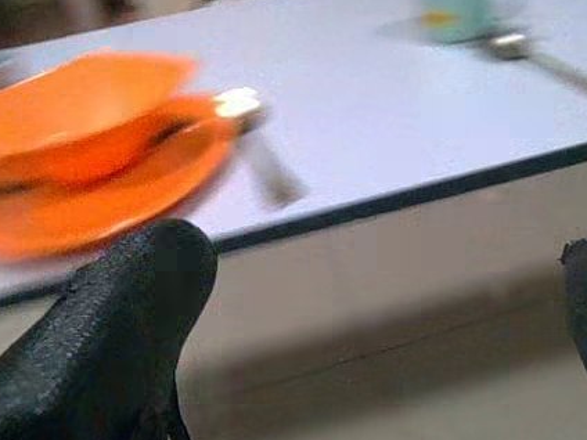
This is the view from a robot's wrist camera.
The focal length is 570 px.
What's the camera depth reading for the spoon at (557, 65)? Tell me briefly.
Around 484 millimeters.
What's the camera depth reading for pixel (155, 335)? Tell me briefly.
Around 80 millimeters.
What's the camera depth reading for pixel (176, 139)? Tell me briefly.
Around 452 millimeters.
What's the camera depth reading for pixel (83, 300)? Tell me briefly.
Around 73 millimeters.
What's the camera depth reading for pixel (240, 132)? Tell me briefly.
Around 477 millimeters.
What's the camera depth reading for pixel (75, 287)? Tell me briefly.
Around 76 millimeters.
